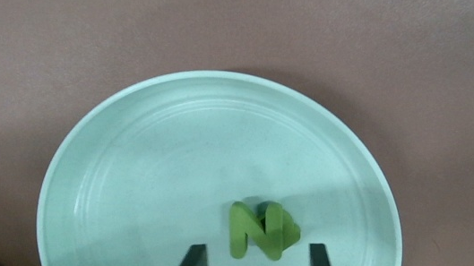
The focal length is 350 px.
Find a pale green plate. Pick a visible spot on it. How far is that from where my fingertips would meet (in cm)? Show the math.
Where the fingertips would meet: pixel (257, 260), depth ~ 16.4 cm
Pale green plate: pixel (144, 181), depth ~ 20.1 cm
Ahead = object depth - fingertip depth = 20.1 - 16.4 = 3.7 cm
Right of the fingertips ~ -6.8 cm
Down from the fingertips ~ -3.2 cm
Total distance = sqrt(ahead**2 + right**2 + down**2) = sqrt(3.7**2 + (-6.8)**2 + (-3.2)**2) = 8.4 cm
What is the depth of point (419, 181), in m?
0.200
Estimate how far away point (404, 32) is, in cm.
18.3
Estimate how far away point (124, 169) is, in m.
0.199
